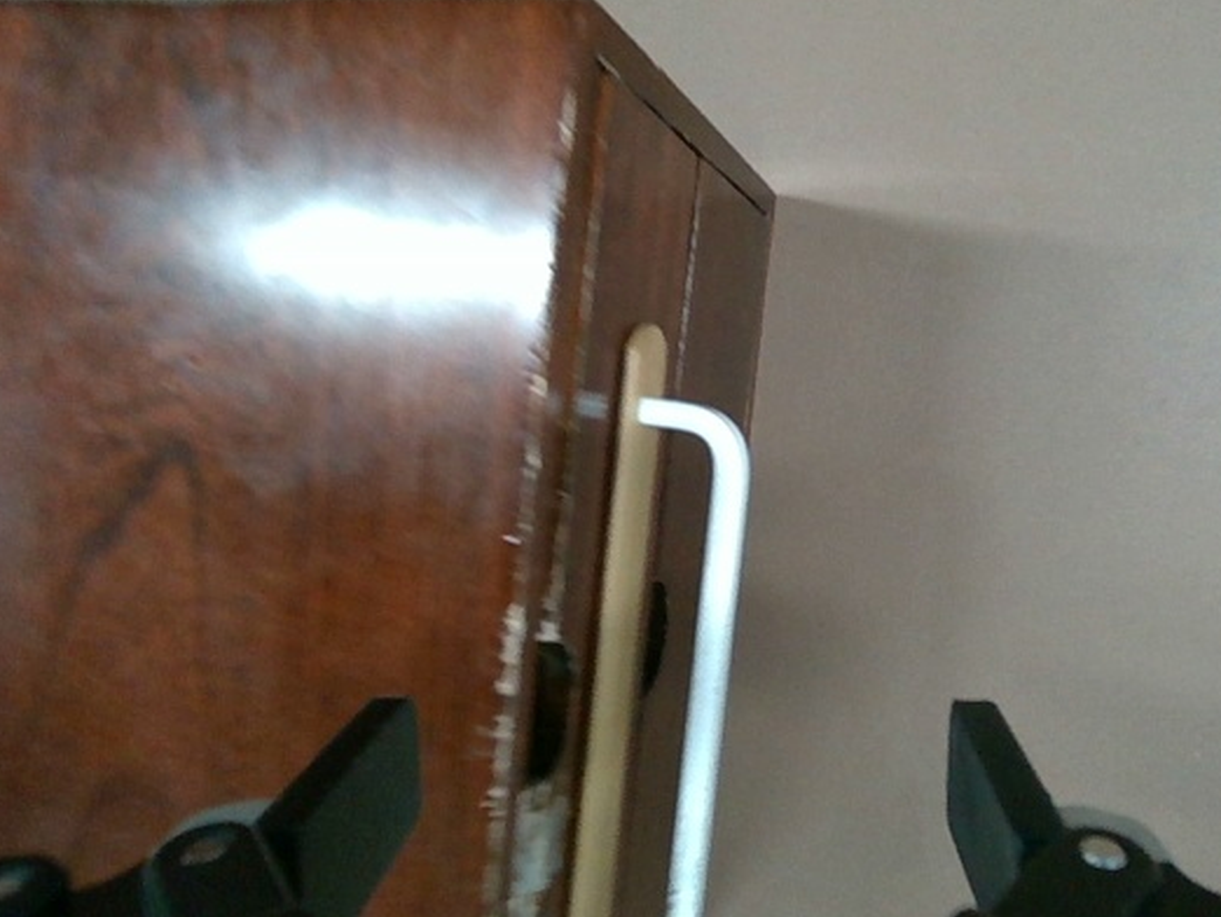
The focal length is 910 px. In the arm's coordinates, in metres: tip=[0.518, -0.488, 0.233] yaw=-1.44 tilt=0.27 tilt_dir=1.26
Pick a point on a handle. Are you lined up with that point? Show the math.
Handle: pixel (707, 651)
Where the gripper would land: (849, 558)
Offset right in the picture ≈ -0.018 m
Offset up in the picture ≈ -0.003 m
Picture right, in the arm's axes = (cos(yaw), sin(yaw)) = (cos(-1.44), sin(-1.44)) = (0.130, -0.991)
Picture up, in the arm's axes = (-sin(yaw), cos(yaw)) = (0.991, 0.130)
Move = offset right * picture right + offset up * picture up = -0.018 * (0.130, -0.991) + (-0.003) * (0.991, 0.130) = (-0.005, 0.017) m
New position = tip + move = (0.518, -0.488) + (-0.005, 0.017) = (0.513, -0.471) m
Distance to move = sqrt((-0.005)^2 + 0.017^2) = 0.018 m
Lined up (within 0.02 m)? 0.018 < 0.02, so yes
